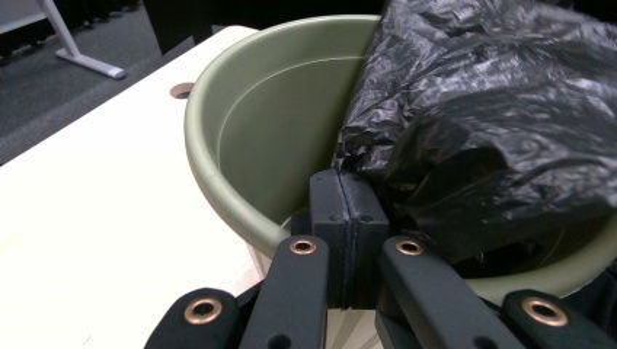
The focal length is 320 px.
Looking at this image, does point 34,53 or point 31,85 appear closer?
point 31,85

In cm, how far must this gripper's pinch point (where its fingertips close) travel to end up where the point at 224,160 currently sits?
10.6

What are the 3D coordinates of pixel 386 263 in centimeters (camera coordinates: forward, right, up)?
(7.0, 1.7, -2.0)

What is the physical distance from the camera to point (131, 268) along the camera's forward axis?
30.5cm

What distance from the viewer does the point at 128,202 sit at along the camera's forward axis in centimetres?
35.8

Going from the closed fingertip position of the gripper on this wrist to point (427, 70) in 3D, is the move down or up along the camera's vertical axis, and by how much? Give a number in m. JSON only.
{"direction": "up", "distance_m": 0.047}

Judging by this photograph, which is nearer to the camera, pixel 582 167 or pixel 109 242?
pixel 582 167

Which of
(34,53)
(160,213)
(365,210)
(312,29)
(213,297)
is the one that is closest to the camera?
(213,297)

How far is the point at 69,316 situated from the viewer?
0.899 ft

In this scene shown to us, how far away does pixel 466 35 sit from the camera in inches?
5.09

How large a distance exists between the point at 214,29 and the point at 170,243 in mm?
1639

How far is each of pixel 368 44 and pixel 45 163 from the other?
0.416 metres

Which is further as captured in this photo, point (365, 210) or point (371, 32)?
point (371, 32)

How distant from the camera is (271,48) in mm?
221

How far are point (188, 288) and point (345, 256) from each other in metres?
0.260

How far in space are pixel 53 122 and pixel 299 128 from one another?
5.391 ft

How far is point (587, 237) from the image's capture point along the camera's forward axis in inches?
3.73

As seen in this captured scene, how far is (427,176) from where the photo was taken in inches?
3.29

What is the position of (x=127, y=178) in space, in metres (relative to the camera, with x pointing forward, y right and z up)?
(0.382, -0.220, -0.004)

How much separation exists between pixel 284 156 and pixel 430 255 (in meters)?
0.213

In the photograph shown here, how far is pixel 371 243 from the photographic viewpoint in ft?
0.263

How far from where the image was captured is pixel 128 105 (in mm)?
479

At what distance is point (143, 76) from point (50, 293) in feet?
5.508

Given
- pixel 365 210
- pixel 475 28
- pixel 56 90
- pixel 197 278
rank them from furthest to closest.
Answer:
pixel 56 90 → pixel 197 278 → pixel 475 28 → pixel 365 210

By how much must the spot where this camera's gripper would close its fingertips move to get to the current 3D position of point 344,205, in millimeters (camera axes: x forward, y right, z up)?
(-26, 0, -1)

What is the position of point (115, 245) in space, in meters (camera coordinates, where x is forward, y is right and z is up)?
(0.321, -0.197, -0.072)

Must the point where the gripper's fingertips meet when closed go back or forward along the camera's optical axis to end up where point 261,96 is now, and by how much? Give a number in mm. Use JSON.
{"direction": "forward", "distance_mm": 116}
